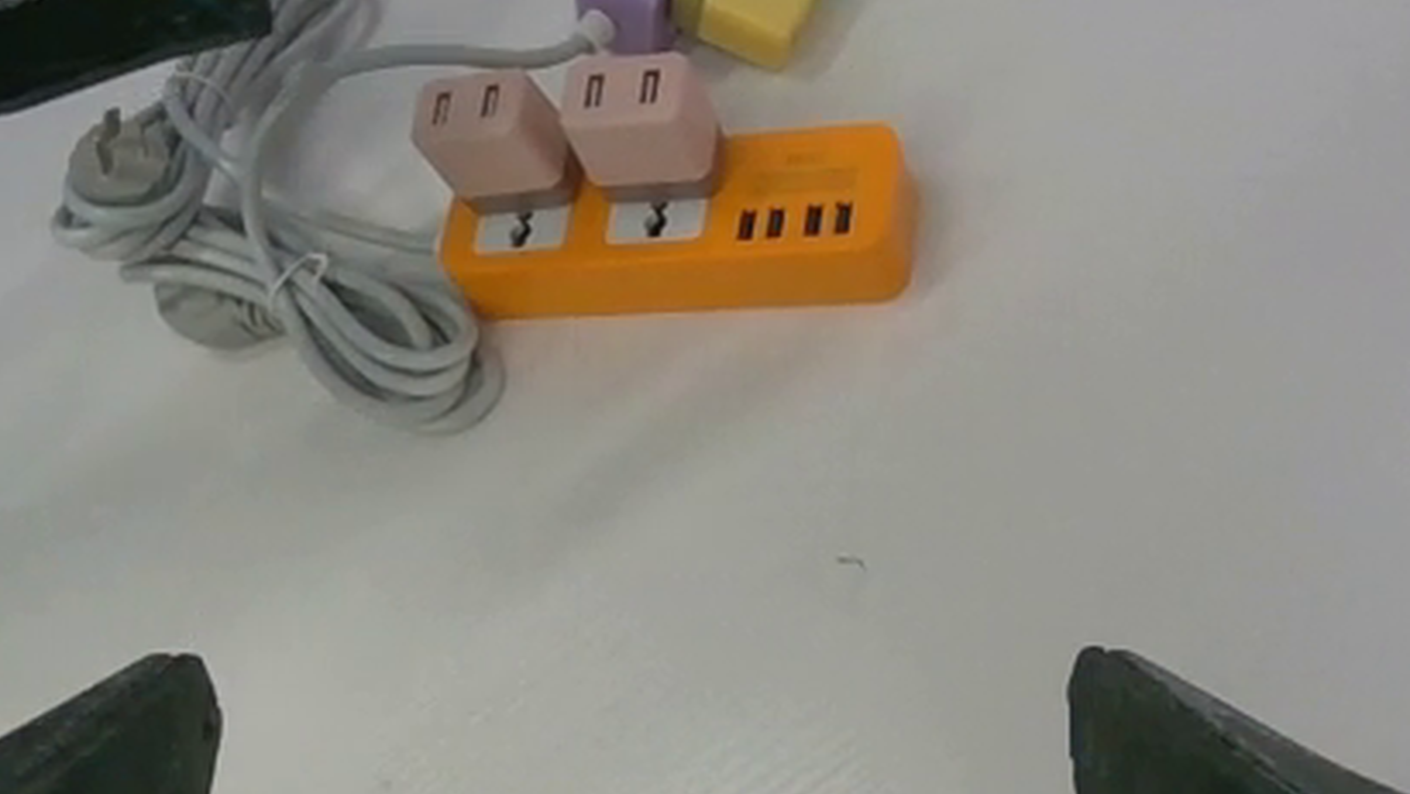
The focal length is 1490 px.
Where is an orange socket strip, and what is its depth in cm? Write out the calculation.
Location: (792, 238)
Endpoints: (441, 251), (913, 208)
Span in the image = √((913 - 441)² + (251 - 208)²) = 474 px
Actual span ≈ 16.2 cm
Depth = focal length · actual span / span in the image = 1490 · 16.2 / 474 = 50.9 cm
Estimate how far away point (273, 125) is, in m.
0.610
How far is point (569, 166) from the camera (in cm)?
48.8
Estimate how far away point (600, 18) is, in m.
0.525
